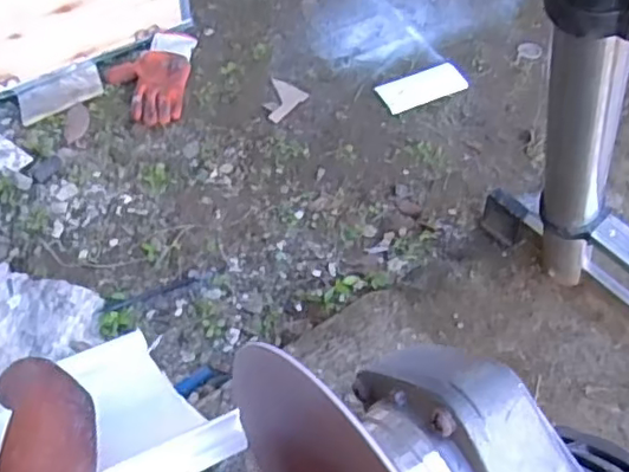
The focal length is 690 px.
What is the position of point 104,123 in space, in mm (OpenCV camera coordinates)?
(-359, -193, 1209)

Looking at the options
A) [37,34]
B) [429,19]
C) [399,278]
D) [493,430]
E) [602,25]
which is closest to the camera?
[493,430]

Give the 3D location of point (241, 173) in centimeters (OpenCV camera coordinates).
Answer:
(-11.9, -10.3, 114.9)

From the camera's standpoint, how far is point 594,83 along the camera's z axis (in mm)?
570

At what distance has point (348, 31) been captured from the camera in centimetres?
133.7

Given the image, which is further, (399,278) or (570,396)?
(399,278)

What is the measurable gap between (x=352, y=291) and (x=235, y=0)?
707mm

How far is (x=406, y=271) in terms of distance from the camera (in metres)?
1.02

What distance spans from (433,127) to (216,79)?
15.76 inches

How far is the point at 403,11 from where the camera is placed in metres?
1.37

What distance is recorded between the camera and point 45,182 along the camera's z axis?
113.5cm

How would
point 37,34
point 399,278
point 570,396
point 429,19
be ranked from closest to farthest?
point 570,396
point 399,278
point 37,34
point 429,19

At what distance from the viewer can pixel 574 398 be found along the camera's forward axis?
2.906ft

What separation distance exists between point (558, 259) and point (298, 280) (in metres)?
0.37

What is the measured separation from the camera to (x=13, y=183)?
1.12 metres

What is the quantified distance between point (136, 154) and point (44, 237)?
206 millimetres

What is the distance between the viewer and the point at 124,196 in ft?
3.70

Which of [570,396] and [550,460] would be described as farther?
[570,396]

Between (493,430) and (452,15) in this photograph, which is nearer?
(493,430)

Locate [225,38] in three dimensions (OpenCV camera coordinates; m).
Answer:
(-0.169, -0.375, 1.324)

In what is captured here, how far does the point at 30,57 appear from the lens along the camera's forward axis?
1213 millimetres

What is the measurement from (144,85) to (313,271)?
47.9 centimetres

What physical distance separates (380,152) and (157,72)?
0.43m
